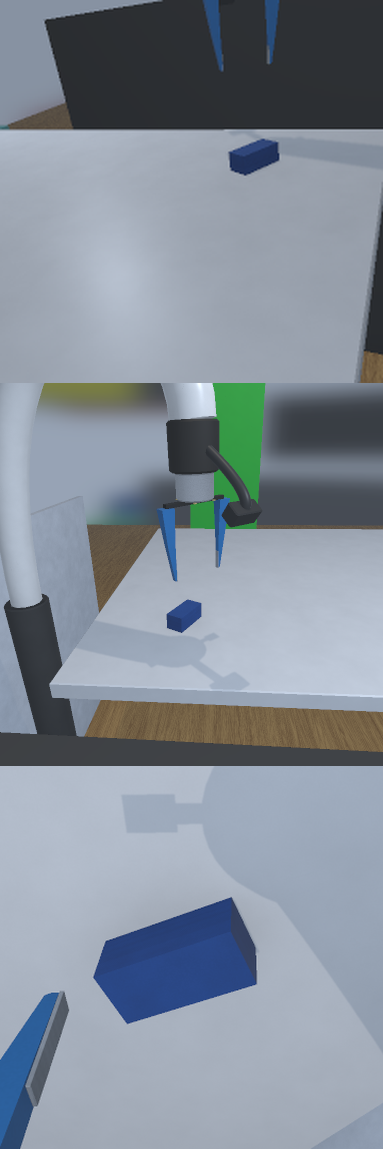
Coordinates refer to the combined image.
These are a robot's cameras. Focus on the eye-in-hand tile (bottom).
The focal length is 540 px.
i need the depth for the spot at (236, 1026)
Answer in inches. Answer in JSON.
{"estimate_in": 13.2}
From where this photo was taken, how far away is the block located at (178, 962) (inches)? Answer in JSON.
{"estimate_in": 10.5}
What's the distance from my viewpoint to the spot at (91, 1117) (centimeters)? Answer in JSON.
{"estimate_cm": 39.8}
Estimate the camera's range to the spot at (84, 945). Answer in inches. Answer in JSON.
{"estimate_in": 12.0}
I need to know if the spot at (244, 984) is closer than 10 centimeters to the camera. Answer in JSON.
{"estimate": false}
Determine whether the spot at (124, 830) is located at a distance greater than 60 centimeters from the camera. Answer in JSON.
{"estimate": false}
